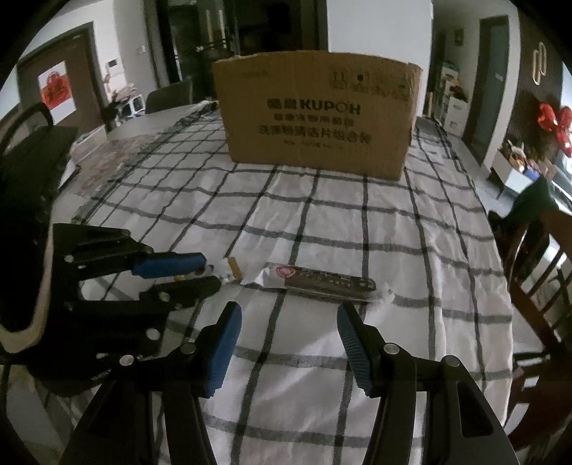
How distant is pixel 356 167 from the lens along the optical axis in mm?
248

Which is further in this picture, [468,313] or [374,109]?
[374,109]

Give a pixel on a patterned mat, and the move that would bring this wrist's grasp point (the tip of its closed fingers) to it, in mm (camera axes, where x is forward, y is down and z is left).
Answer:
(114, 161), offset (273, -255, 449)

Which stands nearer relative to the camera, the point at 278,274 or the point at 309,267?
the point at 278,274

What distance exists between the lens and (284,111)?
211mm

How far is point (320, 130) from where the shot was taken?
0.221m

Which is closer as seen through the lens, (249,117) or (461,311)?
(461,311)

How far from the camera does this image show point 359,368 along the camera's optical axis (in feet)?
0.244

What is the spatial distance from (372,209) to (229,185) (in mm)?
168

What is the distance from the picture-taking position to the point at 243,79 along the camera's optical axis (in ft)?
0.615

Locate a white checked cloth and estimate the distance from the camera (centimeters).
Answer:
(322, 215), 21.2 centimeters

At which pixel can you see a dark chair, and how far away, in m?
(168, 95), 0.714 m

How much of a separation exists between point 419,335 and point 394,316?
25 mm

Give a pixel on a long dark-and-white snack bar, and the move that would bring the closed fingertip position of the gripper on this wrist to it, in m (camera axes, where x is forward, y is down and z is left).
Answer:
(322, 281), offset (0.018, -0.013, -0.021)

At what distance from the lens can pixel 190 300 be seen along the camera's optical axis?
0.410ft

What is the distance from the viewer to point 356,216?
0.687 feet

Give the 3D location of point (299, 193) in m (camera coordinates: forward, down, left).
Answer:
(0.235, -0.057, -0.011)

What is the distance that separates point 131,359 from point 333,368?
0.374ft

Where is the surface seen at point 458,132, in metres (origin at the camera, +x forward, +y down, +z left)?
(2.191, -1.665, -2.482)

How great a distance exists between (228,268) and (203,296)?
28 millimetres

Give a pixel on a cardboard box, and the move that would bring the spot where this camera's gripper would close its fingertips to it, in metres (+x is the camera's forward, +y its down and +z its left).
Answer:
(316,114), offset (0.077, -0.178, -0.028)

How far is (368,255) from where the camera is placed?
0.585 feet
